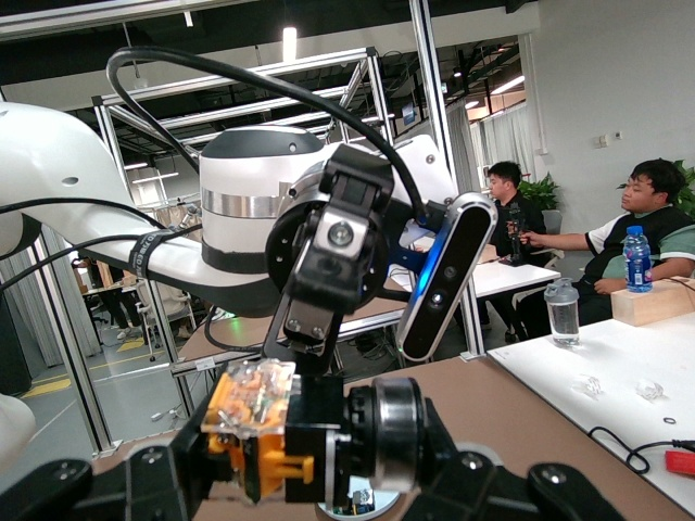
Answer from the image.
depth reading for the point at column 527, row 413 = 0.983 m
the point at column 252, row 475 depth (from camera) = 0.119 m
point-to-point distance the point at column 611, row 333–the point at column 527, row 413 = 0.522 m
